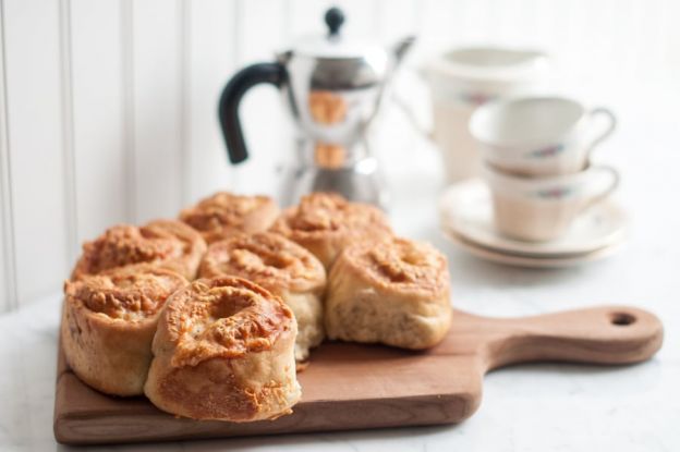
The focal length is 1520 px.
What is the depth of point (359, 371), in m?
0.883
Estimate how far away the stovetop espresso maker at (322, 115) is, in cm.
108.2
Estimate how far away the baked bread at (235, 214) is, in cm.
100.1
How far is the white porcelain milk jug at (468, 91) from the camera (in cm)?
119.6
